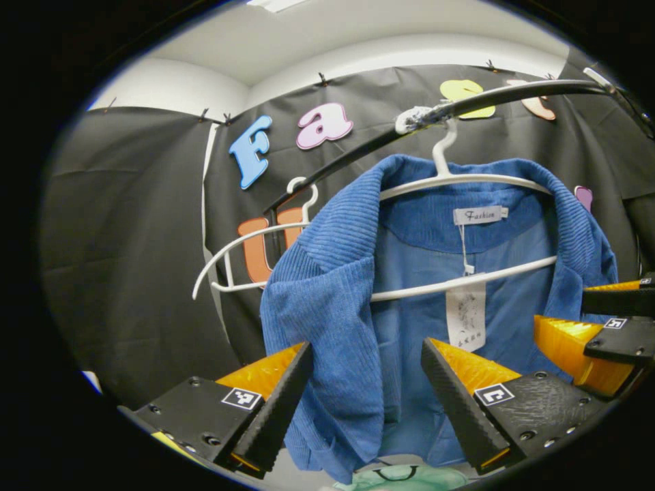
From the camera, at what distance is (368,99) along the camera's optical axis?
0.618m

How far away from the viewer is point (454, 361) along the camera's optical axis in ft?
0.295

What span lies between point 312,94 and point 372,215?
90.9 cm

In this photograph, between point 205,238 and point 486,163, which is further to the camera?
point 205,238

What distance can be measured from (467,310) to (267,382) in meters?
0.169

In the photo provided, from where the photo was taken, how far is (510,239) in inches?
5.48

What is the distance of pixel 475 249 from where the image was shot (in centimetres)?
15.2

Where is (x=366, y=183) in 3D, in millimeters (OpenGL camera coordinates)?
(26, 50, -146)

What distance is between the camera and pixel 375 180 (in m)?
0.144

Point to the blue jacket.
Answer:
(354, 327)

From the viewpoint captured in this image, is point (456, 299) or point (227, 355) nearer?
point (456, 299)

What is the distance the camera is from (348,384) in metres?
0.110

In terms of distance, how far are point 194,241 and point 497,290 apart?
2.991 feet

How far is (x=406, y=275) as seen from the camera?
172mm

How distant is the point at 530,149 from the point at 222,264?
1.183 metres

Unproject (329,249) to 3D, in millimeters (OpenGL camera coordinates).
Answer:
(1, -3, -138)

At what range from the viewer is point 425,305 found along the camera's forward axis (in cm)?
16.9
